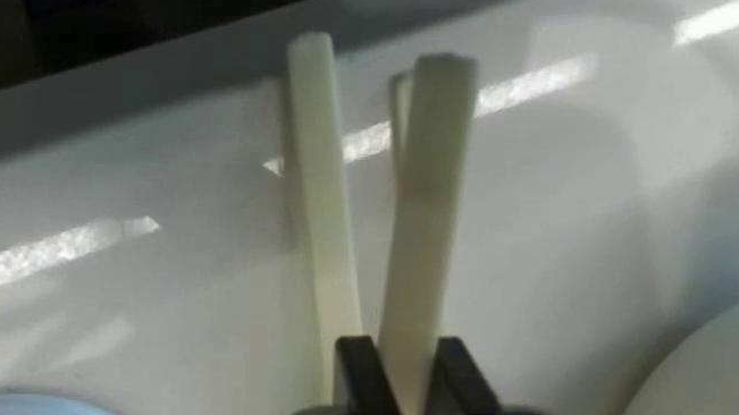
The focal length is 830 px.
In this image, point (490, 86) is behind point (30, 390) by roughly 0.030 meters.
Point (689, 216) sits 0.263 meters from the camera.
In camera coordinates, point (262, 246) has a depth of 0.191 meters.
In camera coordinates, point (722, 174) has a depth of 0.262 meters.
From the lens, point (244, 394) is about 0.207 meters away.
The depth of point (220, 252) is 0.186 meters.
